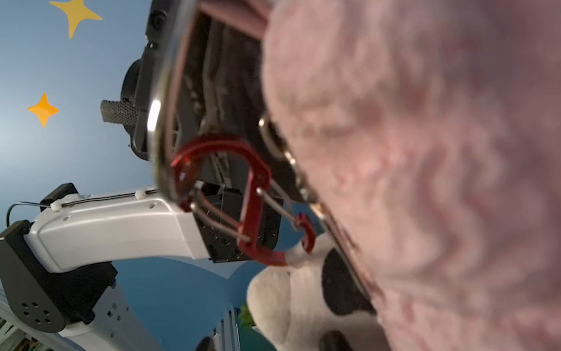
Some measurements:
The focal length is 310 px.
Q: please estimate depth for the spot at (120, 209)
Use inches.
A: 10.7 inches
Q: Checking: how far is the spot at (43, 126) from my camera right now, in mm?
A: 666 millimetres
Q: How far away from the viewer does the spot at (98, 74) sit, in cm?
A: 67.7 centimetres
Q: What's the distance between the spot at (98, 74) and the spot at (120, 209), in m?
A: 0.543 metres
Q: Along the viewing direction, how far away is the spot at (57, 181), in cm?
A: 69.0 centimetres
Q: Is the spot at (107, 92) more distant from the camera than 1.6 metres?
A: no
